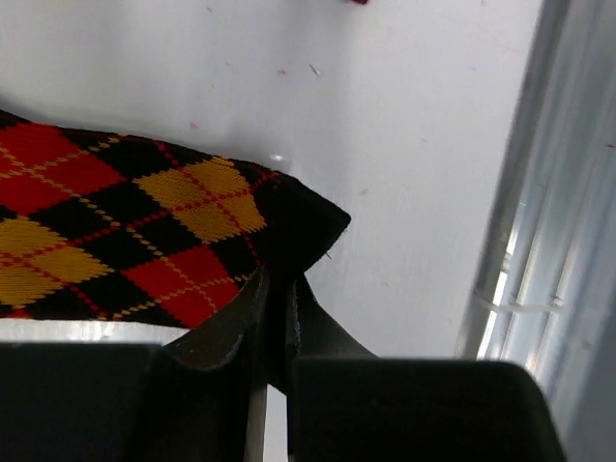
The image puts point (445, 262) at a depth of 22 cm.
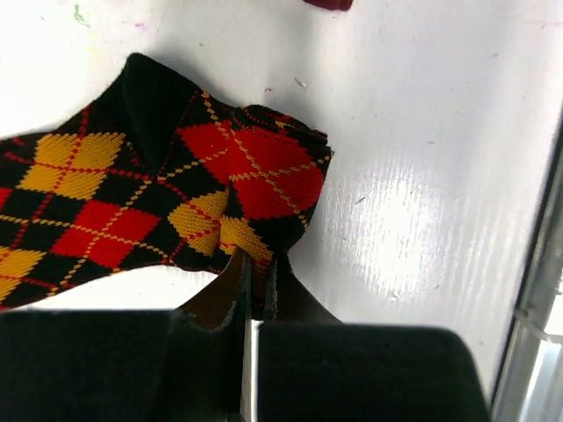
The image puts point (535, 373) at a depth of 16 cm.
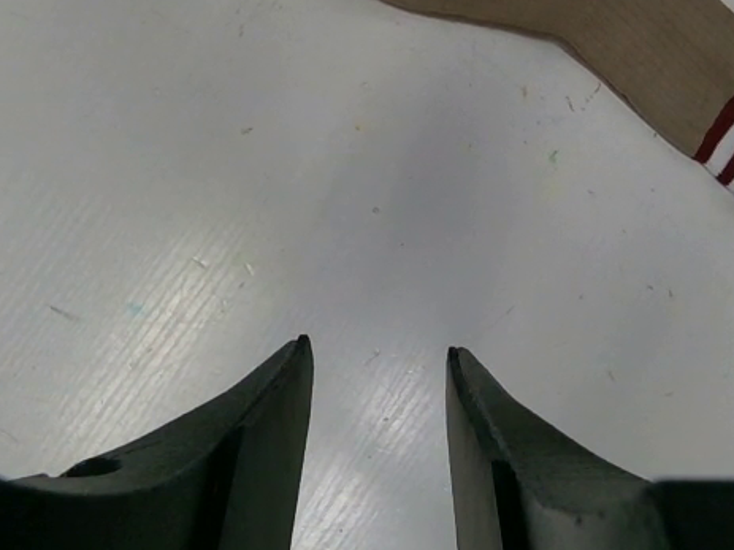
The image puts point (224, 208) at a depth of 32 cm.
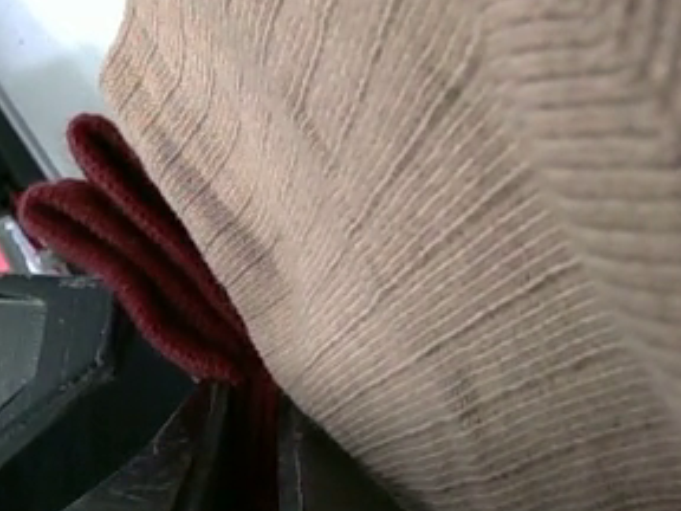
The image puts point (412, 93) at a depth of 9 cm.
